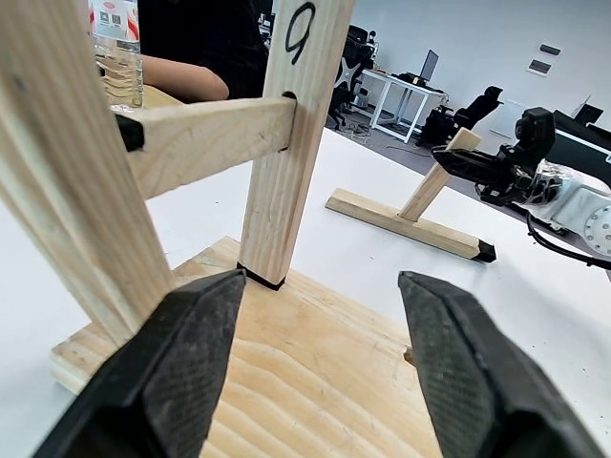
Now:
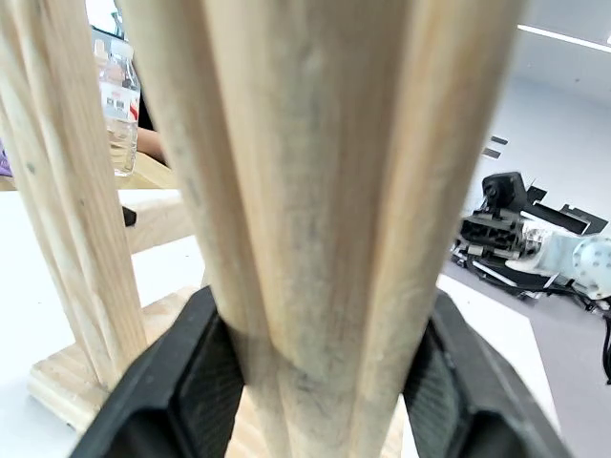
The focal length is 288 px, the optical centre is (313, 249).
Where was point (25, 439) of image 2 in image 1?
hidden
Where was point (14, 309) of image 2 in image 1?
[27, 276]
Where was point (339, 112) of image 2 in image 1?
out of view
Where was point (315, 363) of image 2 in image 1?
out of view
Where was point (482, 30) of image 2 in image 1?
out of view
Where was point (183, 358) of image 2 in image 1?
on the gripper
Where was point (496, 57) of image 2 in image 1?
out of view
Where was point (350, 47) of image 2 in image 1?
out of view
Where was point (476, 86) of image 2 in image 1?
out of view
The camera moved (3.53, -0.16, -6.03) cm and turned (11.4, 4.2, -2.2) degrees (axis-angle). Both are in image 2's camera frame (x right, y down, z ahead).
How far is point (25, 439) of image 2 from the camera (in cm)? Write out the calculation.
Match in image 1: hidden, so can't triangulate
Depth by eye ~ 16.7 cm
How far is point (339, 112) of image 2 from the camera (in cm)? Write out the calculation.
Match in image 1: out of view, so can't triangulate
Depth by eye ~ 4.1 cm
